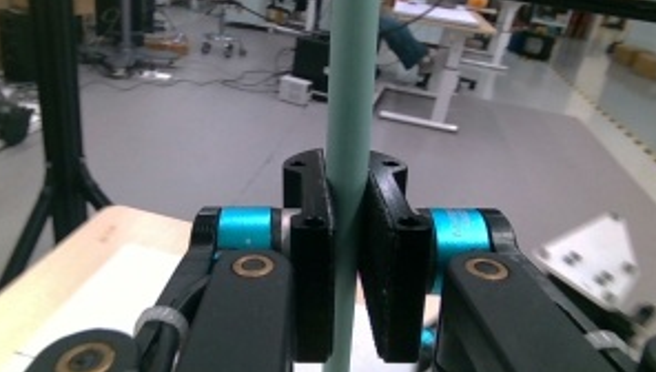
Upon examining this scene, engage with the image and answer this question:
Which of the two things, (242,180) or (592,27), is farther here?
(592,27)

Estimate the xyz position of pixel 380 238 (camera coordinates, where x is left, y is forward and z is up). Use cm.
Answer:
(-0.9, 8.8, -0.9)

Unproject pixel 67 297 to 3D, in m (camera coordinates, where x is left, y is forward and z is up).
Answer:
(0.289, 0.515, -0.124)

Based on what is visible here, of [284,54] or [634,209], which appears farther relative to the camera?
[284,54]

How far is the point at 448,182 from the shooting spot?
2.45 meters

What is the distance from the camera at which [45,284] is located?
52.9 cm

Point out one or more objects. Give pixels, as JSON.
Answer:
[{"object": "handle", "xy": [353, 45]}]

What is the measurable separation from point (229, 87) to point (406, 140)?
124.0 centimetres

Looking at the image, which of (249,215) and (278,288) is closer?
(278,288)

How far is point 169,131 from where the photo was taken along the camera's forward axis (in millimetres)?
2412

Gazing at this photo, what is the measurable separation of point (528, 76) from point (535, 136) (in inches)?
79.48

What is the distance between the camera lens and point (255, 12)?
4.48 meters

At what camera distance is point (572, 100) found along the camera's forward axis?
434.3cm

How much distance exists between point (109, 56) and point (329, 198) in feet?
11.30

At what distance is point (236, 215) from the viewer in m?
0.09

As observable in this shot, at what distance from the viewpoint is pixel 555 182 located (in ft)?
8.67

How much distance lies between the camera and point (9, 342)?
44.9cm

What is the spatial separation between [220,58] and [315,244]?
3.88m
